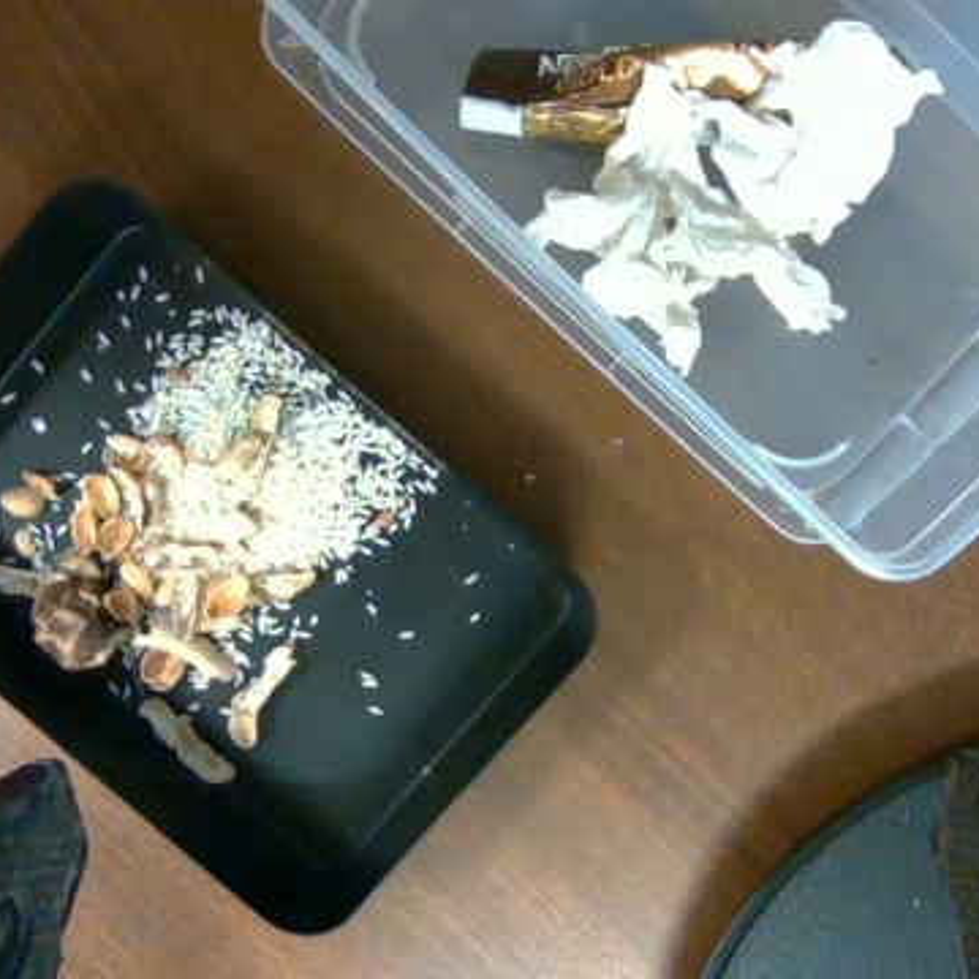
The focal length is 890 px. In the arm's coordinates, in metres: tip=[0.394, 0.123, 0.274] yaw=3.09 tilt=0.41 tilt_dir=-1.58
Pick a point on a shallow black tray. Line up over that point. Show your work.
Shallow black tray: at (354, 776)
Going straight down, the gripper lands at: (529, 547)
Gap right in the image ≈ -0.074 m
Gap up in the image ≈ -0.101 m
Image right, in the arm's axes = (cos(yaw), sin(yaw)) = (cos(3.09), sin(3.09)) = (-0.999, 0.052)
Image up, in the arm's axes = (-sin(yaw), cos(yaw)) = (-0.052, -0.999)
Move = gap right × image right + gap up × image up = -0.074 × (-0.999, 0.052) + (-0.101) × (-0.052, -0.999) = (0.079, 0.097) m
New position = tip + move = (0.394, 0.123) + (0.079, 0.097) = (0.473, 0.220) m
Distance to move = √(0.079² + 0.097²) = 0.125 m
Lined up already (within 0.02 m)? 0.125 ≥ 0.02, so no
